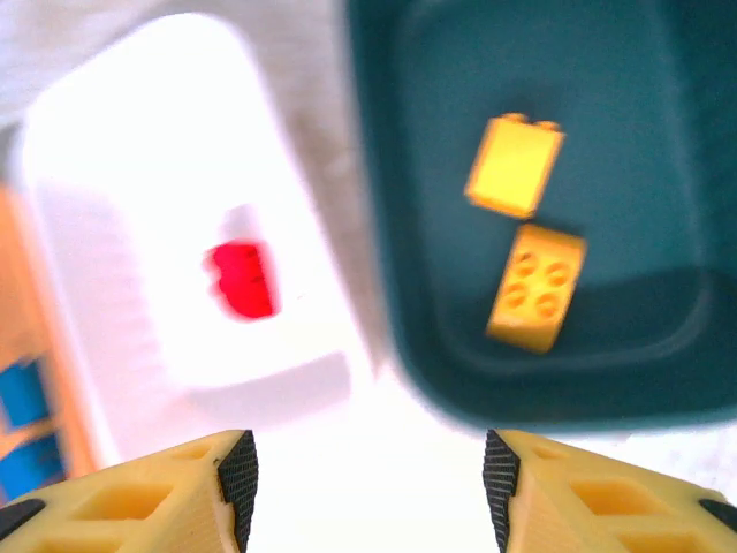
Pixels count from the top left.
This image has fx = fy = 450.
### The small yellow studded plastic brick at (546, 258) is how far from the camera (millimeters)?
approx. 225 mm

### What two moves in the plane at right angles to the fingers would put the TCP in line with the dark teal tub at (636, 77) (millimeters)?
right by 137 mm, up by 66 mm

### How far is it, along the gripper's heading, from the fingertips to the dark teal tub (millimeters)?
approx. 183 mm

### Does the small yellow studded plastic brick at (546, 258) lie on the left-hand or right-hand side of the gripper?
right

